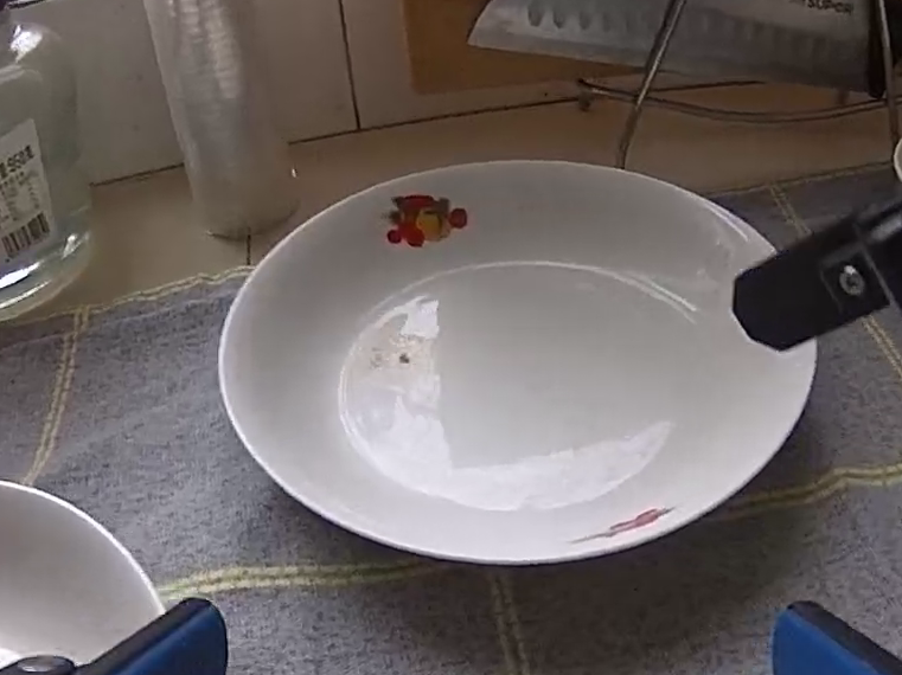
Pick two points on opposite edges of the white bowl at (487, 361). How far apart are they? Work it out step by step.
Actual size ~ 17.7 cm
Edges: (219, 362), (814, 362)
Size in pixels = 814 - 219 = 595 px
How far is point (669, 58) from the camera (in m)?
0.349
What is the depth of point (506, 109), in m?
0.453
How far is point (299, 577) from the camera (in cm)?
23.8
